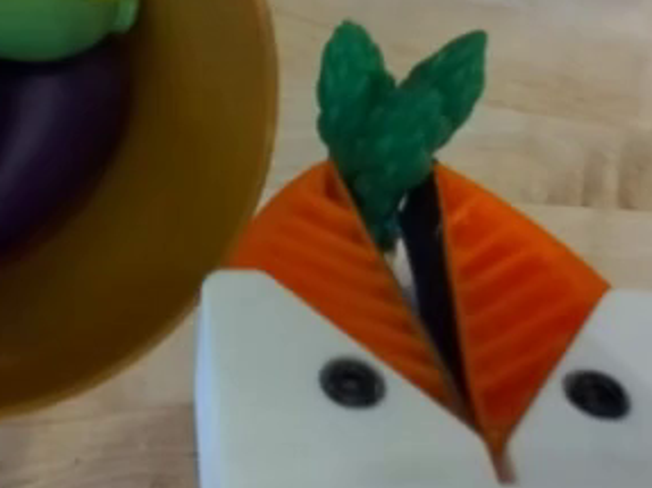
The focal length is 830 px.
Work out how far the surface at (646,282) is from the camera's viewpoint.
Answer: 0.556 metres
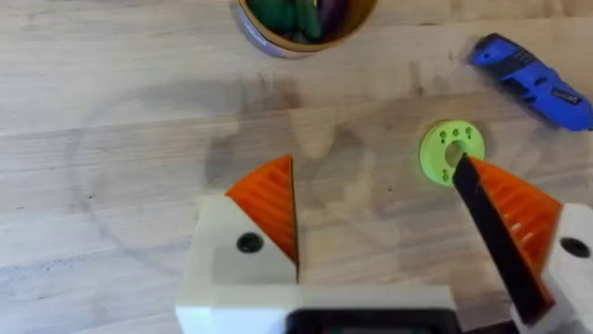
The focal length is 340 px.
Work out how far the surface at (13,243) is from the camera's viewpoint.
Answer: 0.288 metres
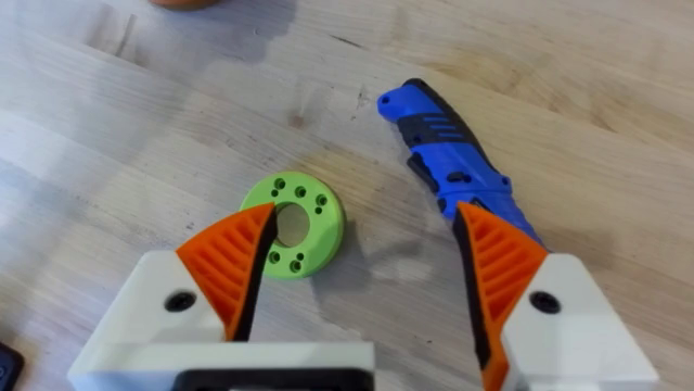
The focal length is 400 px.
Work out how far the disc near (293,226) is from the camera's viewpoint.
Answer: 0.335 metres
